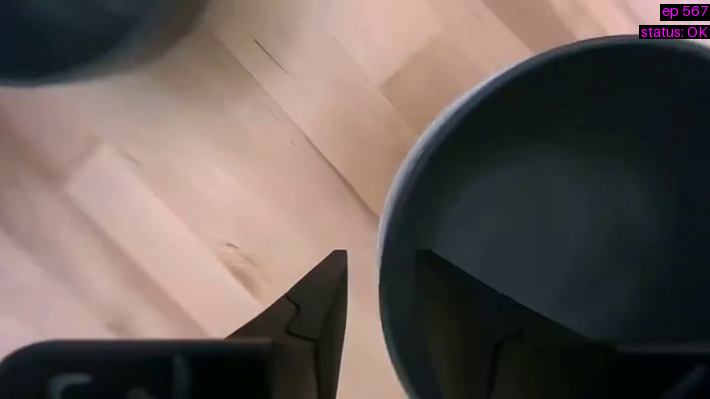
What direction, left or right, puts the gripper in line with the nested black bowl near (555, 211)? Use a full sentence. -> Relative to my fingers, the nested black bowl near (555, 211) is on my right.
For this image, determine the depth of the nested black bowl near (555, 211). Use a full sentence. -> The scene depth at the nested black bowl near (555, 211) is 16.5cm.
